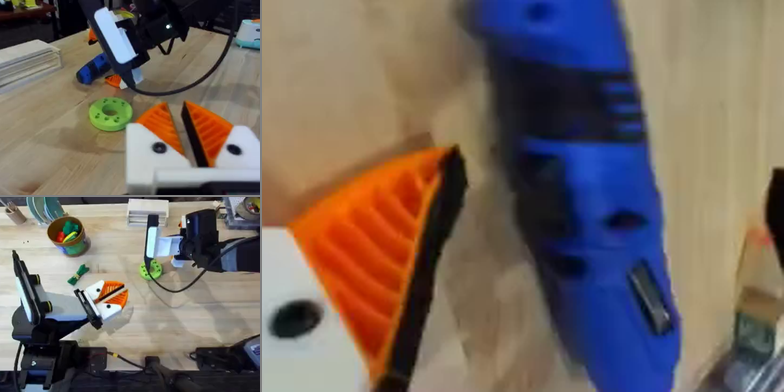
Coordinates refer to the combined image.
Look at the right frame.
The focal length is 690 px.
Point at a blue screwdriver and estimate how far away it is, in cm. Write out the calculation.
Pixel: (566, 155)
Endpoints: (515, 199), (651, 167)
Span in pixels = √((651 − 515)² + (199 − 167)²) = 140 px
Real span ≈ 4.7 cm
Distance = focal length × real span ÷ span in pixels = 690 × 4.7 ÷ 140 = 23.2 cm
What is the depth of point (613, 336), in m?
0.26
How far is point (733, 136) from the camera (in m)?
0.37
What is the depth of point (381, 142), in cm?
19.2
